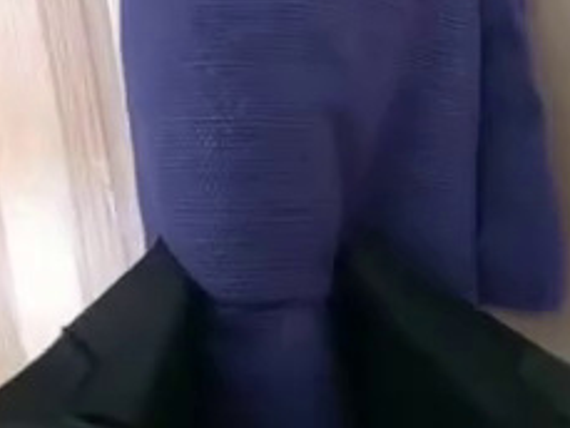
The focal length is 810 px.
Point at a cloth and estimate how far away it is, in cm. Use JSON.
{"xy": [334, 108], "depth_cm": 9.1}
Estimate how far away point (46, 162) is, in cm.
17.2
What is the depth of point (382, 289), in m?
0.09
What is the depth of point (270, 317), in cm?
8.7
